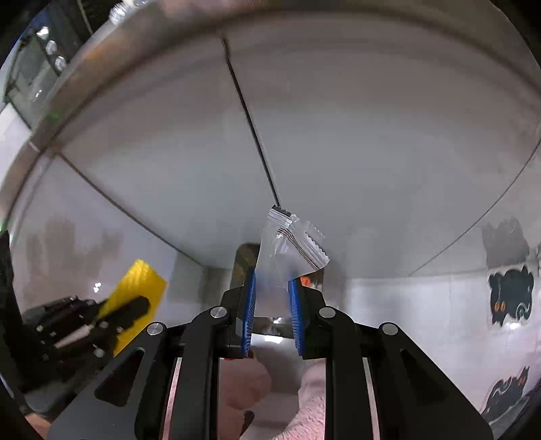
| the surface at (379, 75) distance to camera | 109 mm |
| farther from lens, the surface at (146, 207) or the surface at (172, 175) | the surface at (146, 207) |
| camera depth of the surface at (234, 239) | 449 mm |
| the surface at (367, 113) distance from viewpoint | 143 mm |
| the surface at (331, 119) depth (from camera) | 158 mm |
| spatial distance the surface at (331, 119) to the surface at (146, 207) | 370 mm |
